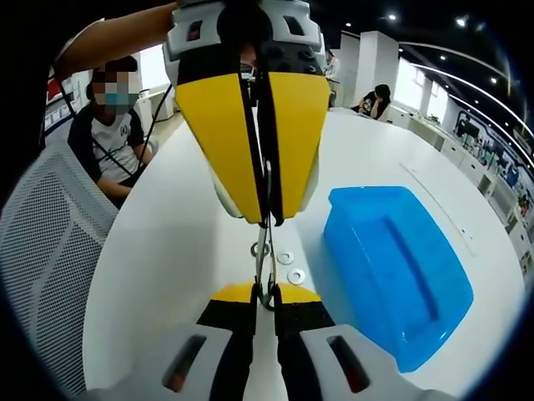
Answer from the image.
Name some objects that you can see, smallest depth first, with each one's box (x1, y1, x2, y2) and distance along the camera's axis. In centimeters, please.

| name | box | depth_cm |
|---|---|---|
| metal washer | [287, 268, 305, 286] | 14.7 |
| metal washer | [276, 251, 295, 266] | 16.1 |

